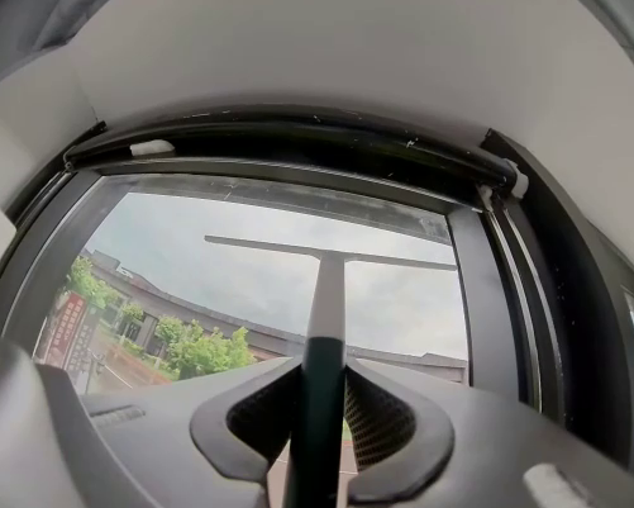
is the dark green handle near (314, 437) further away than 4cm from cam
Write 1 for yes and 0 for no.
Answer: 1
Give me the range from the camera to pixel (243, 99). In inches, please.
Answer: Roughly 10.7in.
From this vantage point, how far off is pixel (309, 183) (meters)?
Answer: It's roughly 0.272m from the lens.
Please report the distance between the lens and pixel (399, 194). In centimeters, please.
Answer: Depth: 25.0cm.
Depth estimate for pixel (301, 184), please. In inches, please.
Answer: Pixel (301, 184) sits about 10.9in away.
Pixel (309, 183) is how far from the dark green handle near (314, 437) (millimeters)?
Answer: About 279mm apart.
